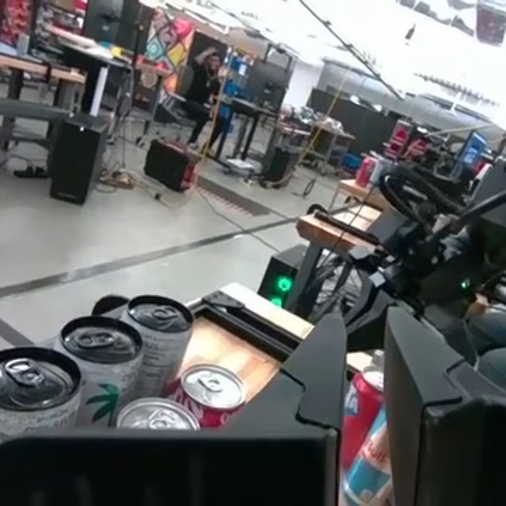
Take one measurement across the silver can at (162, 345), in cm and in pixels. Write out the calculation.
Real size ≈ 7.4 cm
Edges: (152, 295), (170, 383)
Apparent size = √((170 − 152)² + (383 − 295)²) = 90 px
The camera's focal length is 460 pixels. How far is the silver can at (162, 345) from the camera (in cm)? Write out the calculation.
Distance from the camera = focal length × real size / apparent size = 460 × 7.4 / 90 = 37.8 cm
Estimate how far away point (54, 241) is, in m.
2.82
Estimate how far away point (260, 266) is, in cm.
364.7
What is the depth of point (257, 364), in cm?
72.7
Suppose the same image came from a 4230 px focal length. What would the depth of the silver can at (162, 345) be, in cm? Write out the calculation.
Distance from the camera = focal length × real size / apparent size = 4230 × 7.4 / 90 = 347.8 cm
